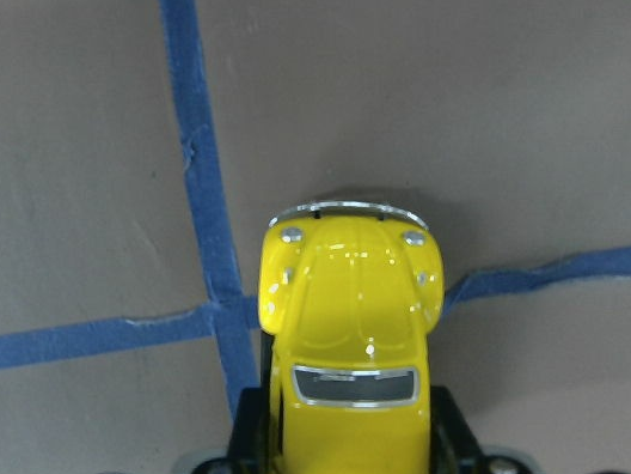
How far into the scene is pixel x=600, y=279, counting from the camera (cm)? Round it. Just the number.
17
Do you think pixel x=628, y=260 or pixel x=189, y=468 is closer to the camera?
pixel x=189, y=468
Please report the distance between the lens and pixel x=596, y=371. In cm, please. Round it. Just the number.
17
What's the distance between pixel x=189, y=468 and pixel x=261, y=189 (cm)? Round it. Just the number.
8
